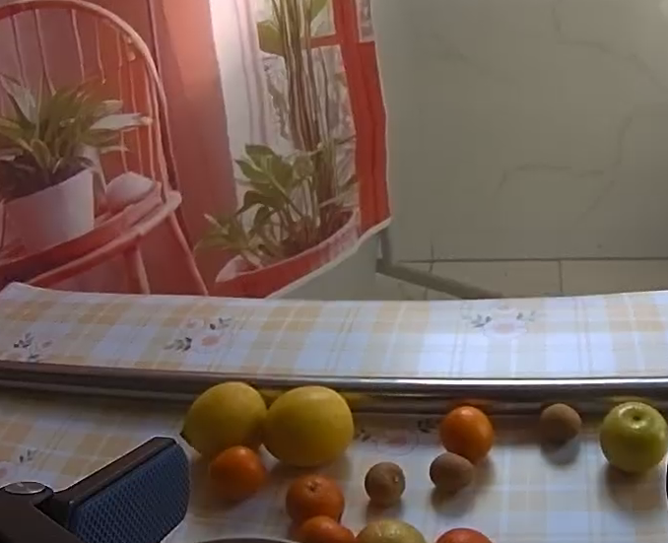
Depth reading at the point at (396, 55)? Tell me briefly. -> The camera is 152.3 cm from the point at (396, 55).
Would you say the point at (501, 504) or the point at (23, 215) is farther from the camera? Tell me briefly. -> Farther: the point at (23, 215)
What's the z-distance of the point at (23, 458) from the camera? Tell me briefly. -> 56.1 cm.
